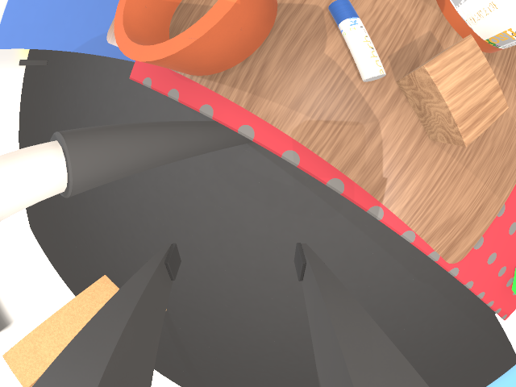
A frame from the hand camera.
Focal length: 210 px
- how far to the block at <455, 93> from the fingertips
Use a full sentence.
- The distance from the fingertips to the block at <455, 93> is 5.5 inches.
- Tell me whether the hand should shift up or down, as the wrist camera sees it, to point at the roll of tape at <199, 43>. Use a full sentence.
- In image space, the end effector points at the roll of tape after moving up.
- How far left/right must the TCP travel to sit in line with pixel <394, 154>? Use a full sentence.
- The side offset from the fingertips to pixel <394, 154> works out to 3.7 inches to the right.
